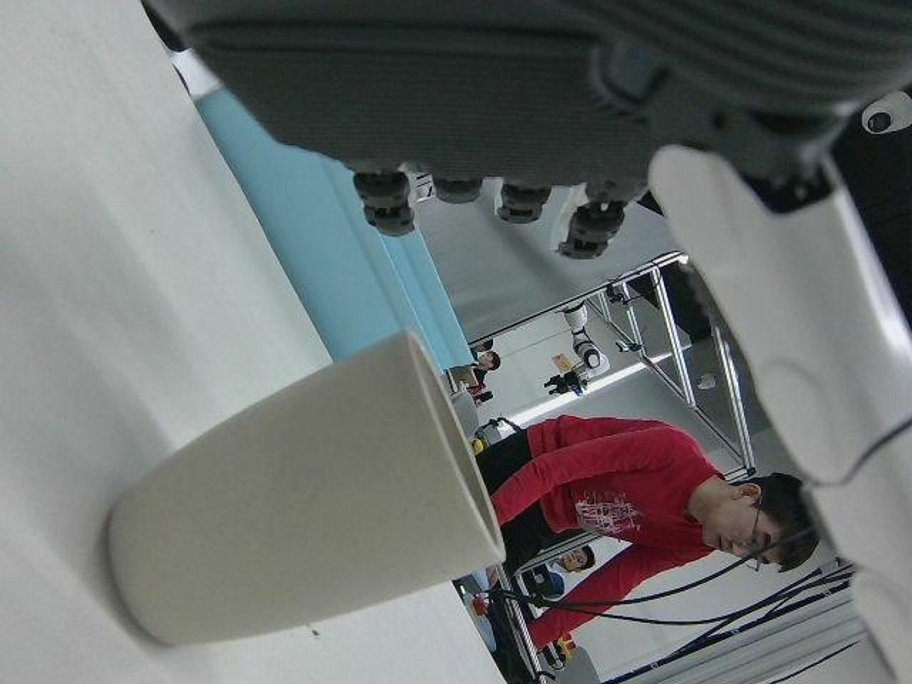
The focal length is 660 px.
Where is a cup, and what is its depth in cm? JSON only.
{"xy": [334, 499], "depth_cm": 17.4}
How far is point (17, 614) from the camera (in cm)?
15.4
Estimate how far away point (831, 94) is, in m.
0.06
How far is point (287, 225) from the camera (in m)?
0.55
